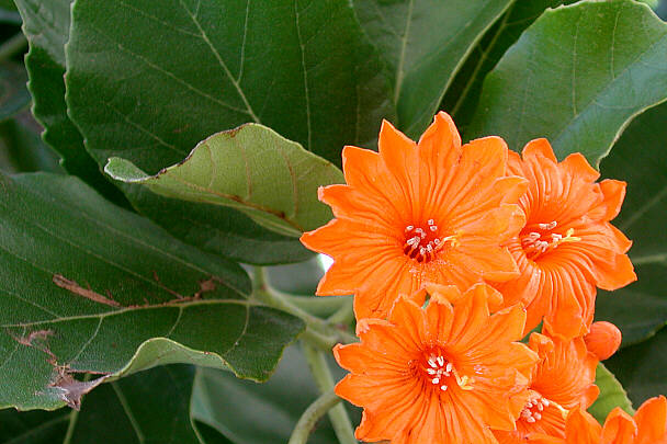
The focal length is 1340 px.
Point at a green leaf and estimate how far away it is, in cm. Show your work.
Pixel: (246, 179)
Opposite edges: (110, 161), (342, 181)
Apparent size = √((342 - 110)² + (181 - 161)²) = 233 px
Physical size ≈ 4.7 cm
Distance = focal length · physical size / apparent size = 1340 · 4.7 / 233 = 27.0 cm
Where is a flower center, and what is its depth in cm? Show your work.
Pixel: (543, 239)
Opposite edges: (521, 243), (579, 238)
Apparent size = √((579 - 521)² + (243 - 238)²) = 58 px
Physical size ≈ 1.2 cm
Distance = focal length · physical size / apparent size = 1340 · 1.2 / 58 = 27.7 cm
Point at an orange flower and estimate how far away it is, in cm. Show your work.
Pixel: (418, 217)
Opposite edges: (317, 287), (519, 178)
Apparent size = √((519 - 317)² + (287 - 178)²) = 230 px
Physical size ≈ 4.5 cm
Distance = focal length · physical size / apparent size = 1340 · 4.5 / 230 = 26.2 cm
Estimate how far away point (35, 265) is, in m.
0.279
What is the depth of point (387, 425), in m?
0.256
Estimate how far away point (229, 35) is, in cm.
28.9
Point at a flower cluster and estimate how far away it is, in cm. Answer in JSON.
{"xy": [473, 363], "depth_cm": 25.7}
